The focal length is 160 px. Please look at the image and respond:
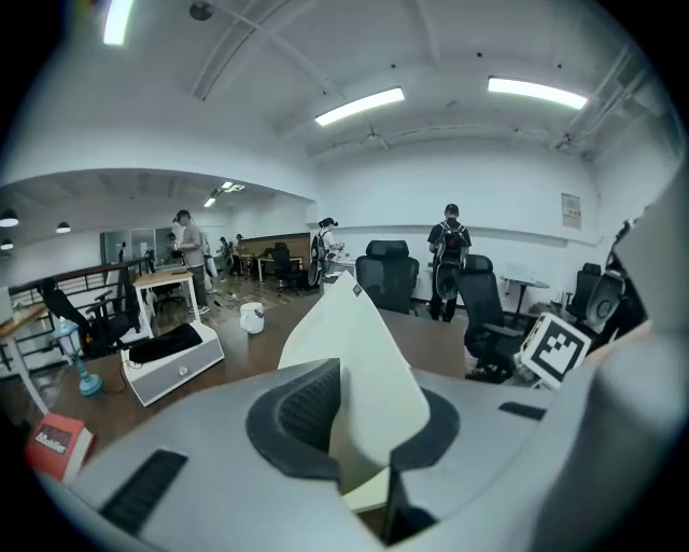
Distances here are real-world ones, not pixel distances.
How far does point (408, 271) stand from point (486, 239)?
201.1 cm

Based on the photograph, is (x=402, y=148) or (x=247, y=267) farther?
(x=247, y=267)

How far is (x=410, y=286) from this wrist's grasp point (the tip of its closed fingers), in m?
1.159

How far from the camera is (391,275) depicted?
4.077 feet

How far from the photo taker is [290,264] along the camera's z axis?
11.358ft

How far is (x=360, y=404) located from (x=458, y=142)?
139.10 inches

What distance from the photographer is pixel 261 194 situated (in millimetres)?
4285

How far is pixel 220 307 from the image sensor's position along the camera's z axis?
239.1cm

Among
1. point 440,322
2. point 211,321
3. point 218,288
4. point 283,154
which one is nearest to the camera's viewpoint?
point 440,322

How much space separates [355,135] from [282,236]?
302.1 centimetres

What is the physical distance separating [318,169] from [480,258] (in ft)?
12.106

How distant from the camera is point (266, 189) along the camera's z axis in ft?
8.491

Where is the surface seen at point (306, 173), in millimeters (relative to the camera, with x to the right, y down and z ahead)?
(-868, -2256, 3106)

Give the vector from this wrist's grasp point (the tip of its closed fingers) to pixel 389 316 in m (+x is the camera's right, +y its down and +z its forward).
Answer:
(0.174, 0.114, 0.559)

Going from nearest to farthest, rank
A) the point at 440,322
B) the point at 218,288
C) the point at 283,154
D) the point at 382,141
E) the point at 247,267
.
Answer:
the point at 440,322 < the point at 382,141 < the point at 283,154 < the point at 218,288 < the point at 247,267

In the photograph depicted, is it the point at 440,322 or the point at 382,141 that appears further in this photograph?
the point at 382,141

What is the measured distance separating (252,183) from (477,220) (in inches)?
145.40

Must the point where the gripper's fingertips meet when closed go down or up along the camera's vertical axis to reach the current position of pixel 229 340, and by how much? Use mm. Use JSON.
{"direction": "down", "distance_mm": 152}

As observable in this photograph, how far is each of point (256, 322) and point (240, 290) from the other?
364.1cm

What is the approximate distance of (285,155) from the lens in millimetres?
2633

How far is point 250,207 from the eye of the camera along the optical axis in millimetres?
4394

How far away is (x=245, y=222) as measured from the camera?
14.963 feet

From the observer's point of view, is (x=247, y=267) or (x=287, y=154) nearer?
(x=287, y=154)

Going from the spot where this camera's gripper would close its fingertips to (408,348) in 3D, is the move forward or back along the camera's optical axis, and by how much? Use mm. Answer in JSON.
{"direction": "forward", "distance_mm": 328}

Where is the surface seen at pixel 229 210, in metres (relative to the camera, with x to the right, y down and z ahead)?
(-4.026, -2.298, 4.670)

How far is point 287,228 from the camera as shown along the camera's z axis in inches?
159.39

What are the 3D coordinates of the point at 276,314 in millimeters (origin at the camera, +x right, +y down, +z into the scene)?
(-306, 162, 665)
